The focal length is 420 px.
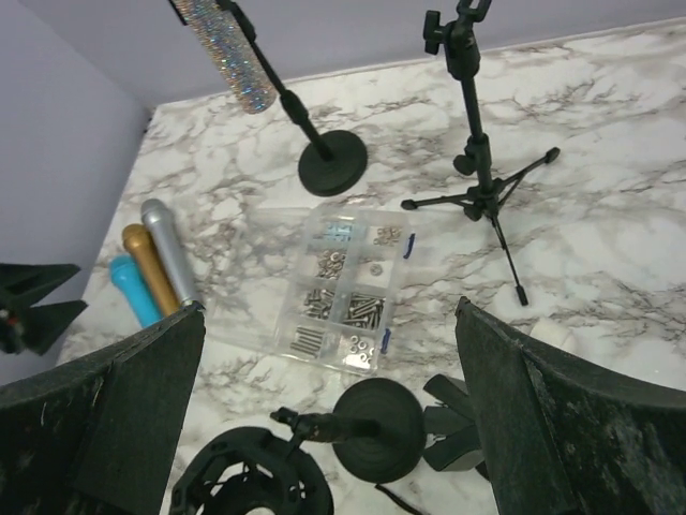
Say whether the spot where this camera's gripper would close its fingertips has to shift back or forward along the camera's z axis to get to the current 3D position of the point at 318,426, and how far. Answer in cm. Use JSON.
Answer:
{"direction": "forward", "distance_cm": 17.5}

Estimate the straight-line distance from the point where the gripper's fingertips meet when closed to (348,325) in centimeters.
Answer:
37.2

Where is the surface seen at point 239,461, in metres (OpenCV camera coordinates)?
(-0.073, 0.139, 0.287)

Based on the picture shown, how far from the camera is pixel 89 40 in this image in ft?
2.44

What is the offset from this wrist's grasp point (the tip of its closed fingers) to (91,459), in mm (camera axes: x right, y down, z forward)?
(-45, 21, -65)

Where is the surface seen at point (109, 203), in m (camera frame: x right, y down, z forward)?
(-0.469, -0.112, 0.831)

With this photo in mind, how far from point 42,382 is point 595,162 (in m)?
0.56

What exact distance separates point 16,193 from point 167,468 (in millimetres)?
764

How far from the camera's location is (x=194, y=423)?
561 millimetres

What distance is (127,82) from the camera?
0.84 meters

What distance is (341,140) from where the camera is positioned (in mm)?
627

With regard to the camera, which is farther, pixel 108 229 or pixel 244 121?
pixel 108 229

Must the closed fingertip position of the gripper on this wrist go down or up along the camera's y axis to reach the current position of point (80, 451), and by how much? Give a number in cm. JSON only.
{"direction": "down", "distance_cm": 1.8}

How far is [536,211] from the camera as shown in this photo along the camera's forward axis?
1.626ft

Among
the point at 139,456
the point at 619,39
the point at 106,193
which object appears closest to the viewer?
the point at 139,456

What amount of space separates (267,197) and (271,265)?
0.388ft

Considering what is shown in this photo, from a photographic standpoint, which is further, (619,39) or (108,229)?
(108,229)

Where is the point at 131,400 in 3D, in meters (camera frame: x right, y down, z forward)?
(-0.051, 0.034, 0.099)

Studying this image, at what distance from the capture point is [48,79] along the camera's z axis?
2.377 feet

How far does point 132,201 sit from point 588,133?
751mm

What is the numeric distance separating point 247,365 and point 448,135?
0.42m

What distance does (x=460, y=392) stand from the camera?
239 mm

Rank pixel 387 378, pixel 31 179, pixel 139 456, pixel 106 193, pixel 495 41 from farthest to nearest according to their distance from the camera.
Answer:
pixel 106 193 > pixel 31 179 > pixel 495 41 > pixel 387 378 > pixel 139 456

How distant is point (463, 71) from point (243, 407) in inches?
18.14

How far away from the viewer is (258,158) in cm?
70.1

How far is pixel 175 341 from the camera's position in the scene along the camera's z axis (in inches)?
4.94

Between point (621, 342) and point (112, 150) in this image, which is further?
point (112, 150)
